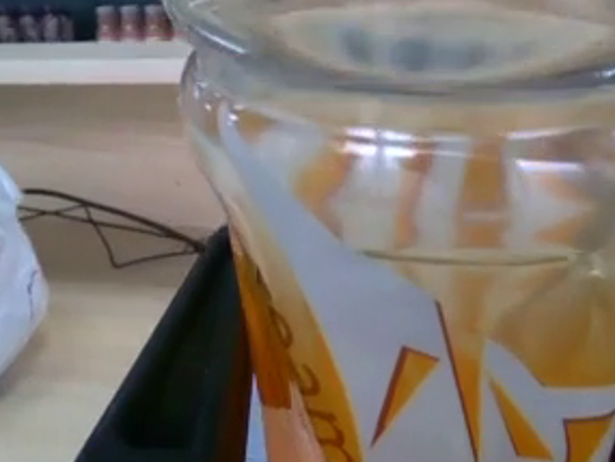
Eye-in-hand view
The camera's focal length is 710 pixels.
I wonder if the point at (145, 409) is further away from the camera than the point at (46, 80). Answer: nope
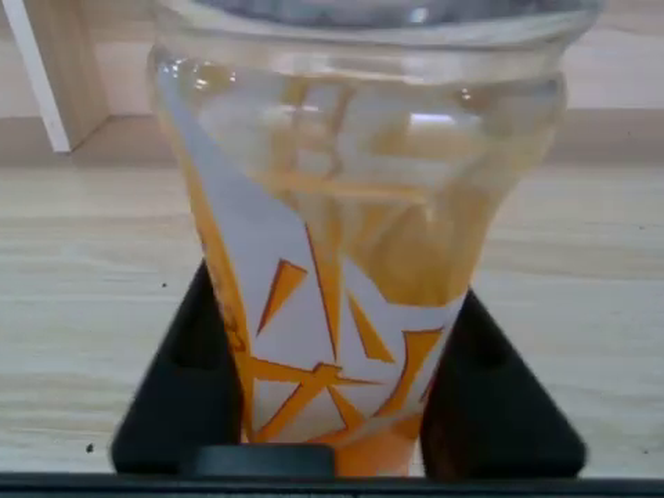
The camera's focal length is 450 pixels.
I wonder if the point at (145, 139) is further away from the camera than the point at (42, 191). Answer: yep
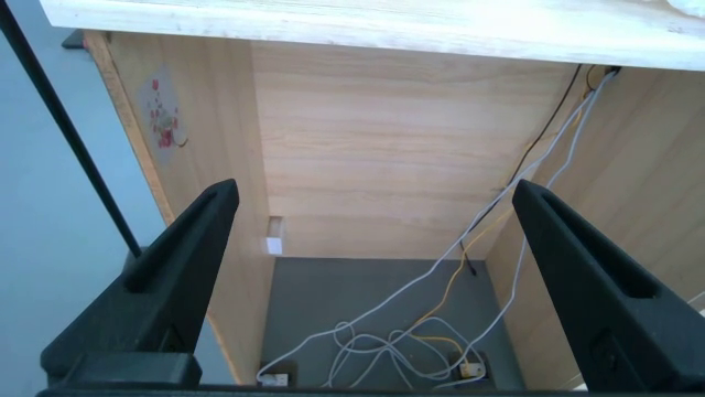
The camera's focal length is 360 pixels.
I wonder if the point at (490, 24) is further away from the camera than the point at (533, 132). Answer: nope
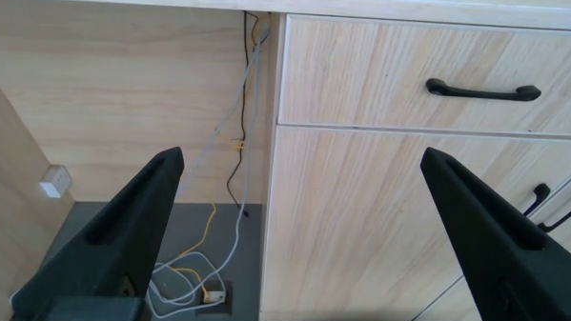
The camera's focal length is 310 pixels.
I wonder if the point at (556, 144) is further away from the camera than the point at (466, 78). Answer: yep
